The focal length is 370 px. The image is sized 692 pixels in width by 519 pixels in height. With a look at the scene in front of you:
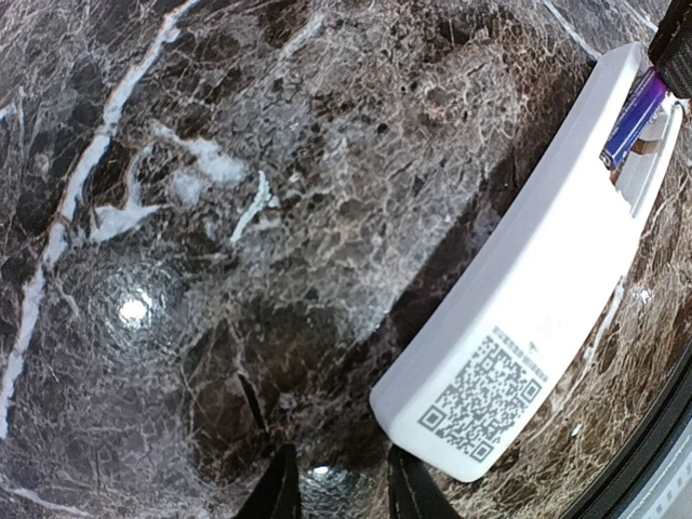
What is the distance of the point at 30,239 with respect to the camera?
7.8cm

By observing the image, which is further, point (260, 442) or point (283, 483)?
point (260, 442)

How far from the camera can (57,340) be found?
8.1 cm

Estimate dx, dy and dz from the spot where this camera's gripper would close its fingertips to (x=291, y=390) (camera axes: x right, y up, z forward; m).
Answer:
(-0.014, 0.020, 0.001)

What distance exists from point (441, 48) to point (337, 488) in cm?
13.3

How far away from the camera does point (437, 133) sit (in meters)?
0.093

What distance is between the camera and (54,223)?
0.079m

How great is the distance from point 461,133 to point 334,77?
1.48 inches

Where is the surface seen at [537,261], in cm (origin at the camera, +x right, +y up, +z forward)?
(4.7, 0.0, 7.8)

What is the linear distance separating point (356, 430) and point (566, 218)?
3.12 inches

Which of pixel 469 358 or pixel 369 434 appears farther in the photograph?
pixel 369 434

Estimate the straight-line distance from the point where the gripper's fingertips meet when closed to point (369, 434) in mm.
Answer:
10

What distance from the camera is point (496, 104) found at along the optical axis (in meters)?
0.096

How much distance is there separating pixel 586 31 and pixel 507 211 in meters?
0.088

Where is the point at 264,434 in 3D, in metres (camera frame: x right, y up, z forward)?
(-0.020, -0.047, 0.093)

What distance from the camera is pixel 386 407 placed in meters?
0.081

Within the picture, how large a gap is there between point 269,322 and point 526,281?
62 millimetres

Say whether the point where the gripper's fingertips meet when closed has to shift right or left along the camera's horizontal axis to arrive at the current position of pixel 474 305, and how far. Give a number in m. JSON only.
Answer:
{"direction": "right", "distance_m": 0.029}

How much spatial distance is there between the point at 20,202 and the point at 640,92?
189 millimetres

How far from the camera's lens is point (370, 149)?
91 millimetres

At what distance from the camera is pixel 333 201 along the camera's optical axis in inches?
3.56

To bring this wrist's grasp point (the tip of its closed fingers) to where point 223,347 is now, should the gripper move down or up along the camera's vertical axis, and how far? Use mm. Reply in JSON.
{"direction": "up", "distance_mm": 32}

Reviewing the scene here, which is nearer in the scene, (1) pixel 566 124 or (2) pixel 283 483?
(2) pixel 283 483

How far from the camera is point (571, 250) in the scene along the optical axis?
0.261 feet

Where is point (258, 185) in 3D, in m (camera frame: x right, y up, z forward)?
(-0.019, 0.018, 0.087)
